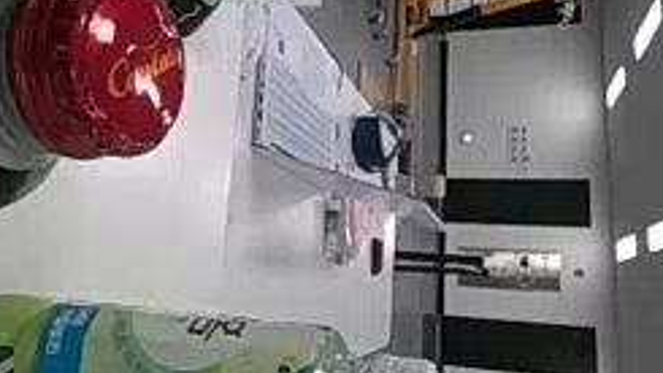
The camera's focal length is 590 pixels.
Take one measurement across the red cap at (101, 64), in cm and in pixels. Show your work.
Actual size ≈ 3.7 cm
Edge pixels: (12, 64), (182, 64)
Size in the image = 182 - 12 = 170 px
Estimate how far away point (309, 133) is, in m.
0.972
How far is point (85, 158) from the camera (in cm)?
12.2
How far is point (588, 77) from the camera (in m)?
7.721
